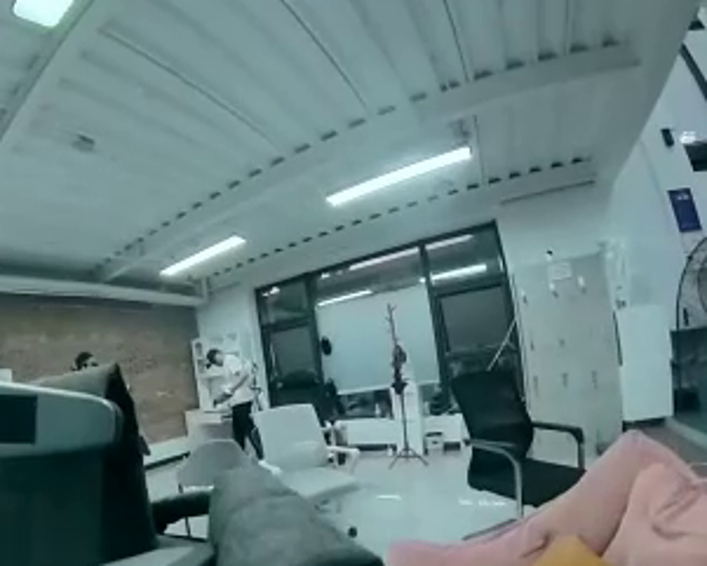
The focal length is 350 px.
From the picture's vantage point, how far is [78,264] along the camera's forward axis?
3.764 metres

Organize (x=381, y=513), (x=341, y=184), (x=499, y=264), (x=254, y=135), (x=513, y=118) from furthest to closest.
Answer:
(x=499, y=264)
(x=341, y=184)
(x=513, y=118)
(x=254, y=135)
(x=381, y=513)

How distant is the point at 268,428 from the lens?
2163 millimetres

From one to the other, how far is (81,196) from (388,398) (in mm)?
4364

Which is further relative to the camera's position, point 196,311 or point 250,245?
point 196,311

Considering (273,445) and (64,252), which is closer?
(273,445)

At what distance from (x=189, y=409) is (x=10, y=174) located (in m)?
4.290

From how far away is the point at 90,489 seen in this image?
105 millimetres

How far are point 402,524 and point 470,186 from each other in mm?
3759

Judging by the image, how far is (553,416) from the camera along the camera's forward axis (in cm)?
347.3

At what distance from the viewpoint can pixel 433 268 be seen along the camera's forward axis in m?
4.986

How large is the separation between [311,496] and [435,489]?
1.555 m

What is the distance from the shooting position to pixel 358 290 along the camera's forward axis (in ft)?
16.895

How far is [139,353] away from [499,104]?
197.55 inches

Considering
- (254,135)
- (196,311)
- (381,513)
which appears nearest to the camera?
(381,513)

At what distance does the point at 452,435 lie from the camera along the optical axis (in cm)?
413.8

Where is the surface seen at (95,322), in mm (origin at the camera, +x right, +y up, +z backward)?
(-3393, -393, -3883)

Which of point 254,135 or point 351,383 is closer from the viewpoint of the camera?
point 254,135

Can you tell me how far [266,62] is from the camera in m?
2.117

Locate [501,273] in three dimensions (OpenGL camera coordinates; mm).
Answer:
(1845, 157, -4648)

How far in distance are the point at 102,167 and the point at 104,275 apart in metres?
2.138

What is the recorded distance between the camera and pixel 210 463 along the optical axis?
1.716 m

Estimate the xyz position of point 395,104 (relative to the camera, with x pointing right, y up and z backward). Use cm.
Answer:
(36.9, 136.2, -280.9)
